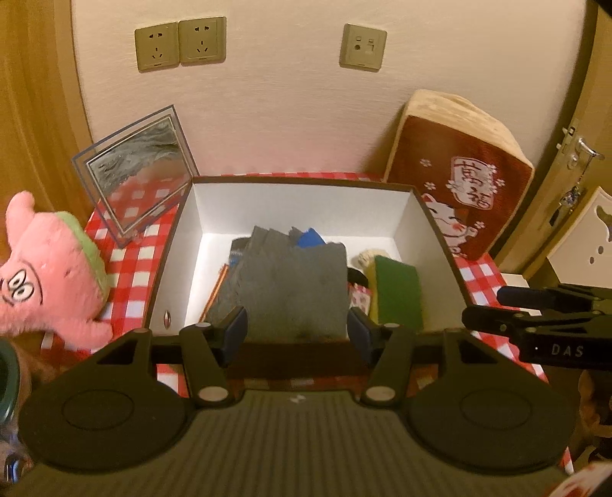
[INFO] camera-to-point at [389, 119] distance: 55.3cm
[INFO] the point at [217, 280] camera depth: 40.6cm
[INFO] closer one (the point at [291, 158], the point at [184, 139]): the point at [184, 139]
